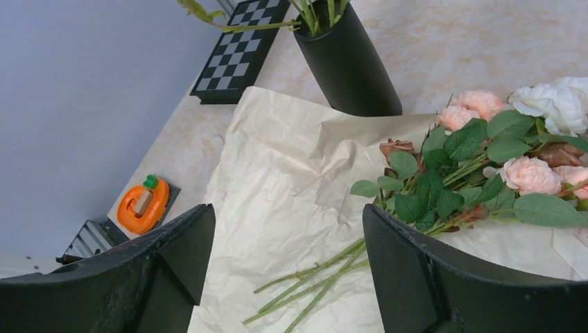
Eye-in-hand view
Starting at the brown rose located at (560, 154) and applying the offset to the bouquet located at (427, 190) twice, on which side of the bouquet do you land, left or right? left
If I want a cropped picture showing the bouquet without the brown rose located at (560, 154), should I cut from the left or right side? right
